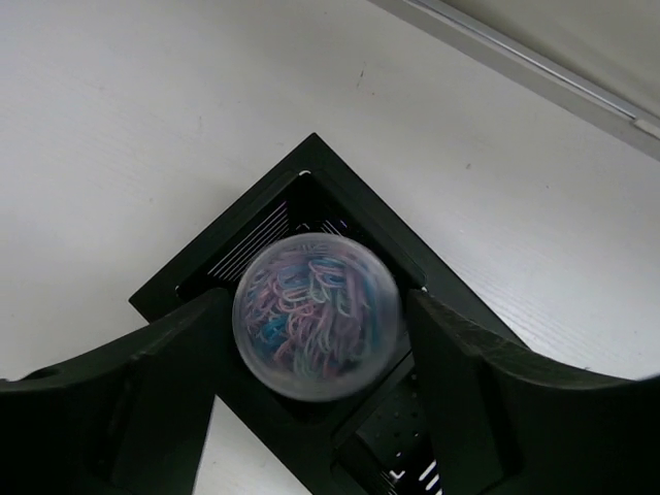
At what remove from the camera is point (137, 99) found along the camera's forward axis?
1.012ft

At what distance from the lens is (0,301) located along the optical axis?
11.03 inches

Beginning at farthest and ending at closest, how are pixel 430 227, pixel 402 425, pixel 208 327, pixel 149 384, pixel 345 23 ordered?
pixel 345 23, pixel 430 227, pixel 402 425, pixel 208 327, pixel 149 384

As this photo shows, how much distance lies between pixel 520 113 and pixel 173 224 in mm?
293

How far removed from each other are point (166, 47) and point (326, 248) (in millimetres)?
270

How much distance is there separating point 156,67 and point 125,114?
0.149 feet

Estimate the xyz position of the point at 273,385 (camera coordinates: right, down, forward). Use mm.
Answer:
(-21, 46, 141)

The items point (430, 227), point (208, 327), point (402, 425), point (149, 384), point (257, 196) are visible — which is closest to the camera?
point (149, 384)

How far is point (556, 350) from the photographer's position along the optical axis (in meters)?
0.308

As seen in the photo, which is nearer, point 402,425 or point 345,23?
point 402,425

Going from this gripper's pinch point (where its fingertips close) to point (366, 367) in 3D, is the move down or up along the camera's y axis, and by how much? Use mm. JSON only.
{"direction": "down", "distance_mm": 23}

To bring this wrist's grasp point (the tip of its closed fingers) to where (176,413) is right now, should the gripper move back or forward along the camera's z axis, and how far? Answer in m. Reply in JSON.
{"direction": "back", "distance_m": 0.048}

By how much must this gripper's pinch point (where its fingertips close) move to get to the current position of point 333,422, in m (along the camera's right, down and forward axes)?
(0.006, 0.052, 0.013)

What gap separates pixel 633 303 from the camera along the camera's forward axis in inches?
12.56

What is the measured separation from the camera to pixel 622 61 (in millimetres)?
333

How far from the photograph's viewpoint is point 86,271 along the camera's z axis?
28.8 centimetres

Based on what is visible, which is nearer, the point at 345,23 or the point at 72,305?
the point at 72,305

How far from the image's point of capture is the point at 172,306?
164 millimetres

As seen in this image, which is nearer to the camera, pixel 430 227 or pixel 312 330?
pixel 312 330

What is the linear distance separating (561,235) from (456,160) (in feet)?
0.341

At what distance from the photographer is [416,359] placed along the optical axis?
0.137m

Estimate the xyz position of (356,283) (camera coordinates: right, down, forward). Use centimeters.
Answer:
(0.8, 1.0, 14.1)

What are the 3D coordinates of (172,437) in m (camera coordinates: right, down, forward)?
(-0.039, 0.045, 0.098)

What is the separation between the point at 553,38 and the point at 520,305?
0.235m

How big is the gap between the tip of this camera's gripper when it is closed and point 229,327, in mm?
35

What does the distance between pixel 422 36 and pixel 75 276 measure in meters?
0.332

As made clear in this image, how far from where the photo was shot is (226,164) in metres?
0.307
